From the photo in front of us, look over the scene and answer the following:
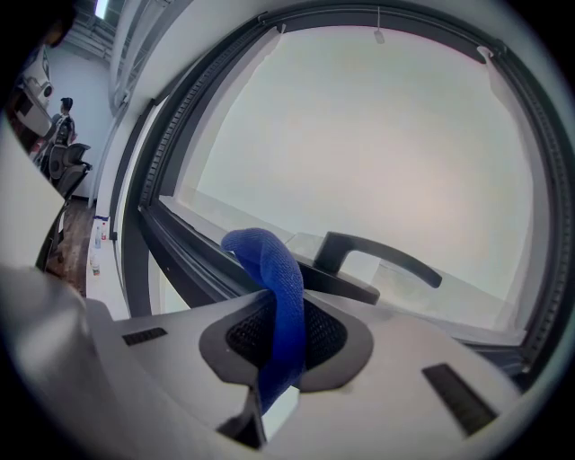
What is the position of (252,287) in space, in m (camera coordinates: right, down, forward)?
(-0.035, 0.058, 0.121)

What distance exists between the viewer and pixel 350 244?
120mm

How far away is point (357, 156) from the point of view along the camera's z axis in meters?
0.15

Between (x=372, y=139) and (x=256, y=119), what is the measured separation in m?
0.21

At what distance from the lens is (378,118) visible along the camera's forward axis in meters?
0.14

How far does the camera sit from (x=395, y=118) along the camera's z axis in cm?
13.0

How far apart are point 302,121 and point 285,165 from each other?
8.1 centimetres

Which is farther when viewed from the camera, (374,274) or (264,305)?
(374,274)

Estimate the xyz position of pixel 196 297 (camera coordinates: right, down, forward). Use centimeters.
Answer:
(-11.8, 9.0, 14.0)

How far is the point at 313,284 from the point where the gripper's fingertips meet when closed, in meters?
0.03

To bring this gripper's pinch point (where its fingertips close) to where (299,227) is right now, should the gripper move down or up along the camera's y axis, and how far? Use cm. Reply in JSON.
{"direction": "up", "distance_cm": 5.2}

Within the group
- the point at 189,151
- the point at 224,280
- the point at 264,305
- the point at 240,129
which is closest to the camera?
the point at 264,305

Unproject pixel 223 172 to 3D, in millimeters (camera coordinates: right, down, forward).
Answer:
(-126, -102, 232)

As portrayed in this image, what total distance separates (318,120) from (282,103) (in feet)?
0.30

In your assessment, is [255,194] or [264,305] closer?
[264,305]

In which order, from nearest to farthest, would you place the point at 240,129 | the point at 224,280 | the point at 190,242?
the point at 224,280 → the point at 190,242 → the point at 240,129

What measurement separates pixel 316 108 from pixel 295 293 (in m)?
0.25

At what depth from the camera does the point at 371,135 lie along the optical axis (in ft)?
0.47

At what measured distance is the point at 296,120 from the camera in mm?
185

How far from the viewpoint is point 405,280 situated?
122 mm

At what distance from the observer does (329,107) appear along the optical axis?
16.6 cm

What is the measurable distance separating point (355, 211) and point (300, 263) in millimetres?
87

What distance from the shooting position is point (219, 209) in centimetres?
22.8

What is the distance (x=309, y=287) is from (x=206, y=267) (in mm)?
111

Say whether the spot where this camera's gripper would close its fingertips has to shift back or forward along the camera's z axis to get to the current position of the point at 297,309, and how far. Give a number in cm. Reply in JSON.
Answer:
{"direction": "back", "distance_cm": 2.9}

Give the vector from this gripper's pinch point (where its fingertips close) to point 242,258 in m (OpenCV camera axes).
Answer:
(-0.033, -0.026, 0.003)

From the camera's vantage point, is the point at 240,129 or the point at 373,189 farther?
the point at 240,129
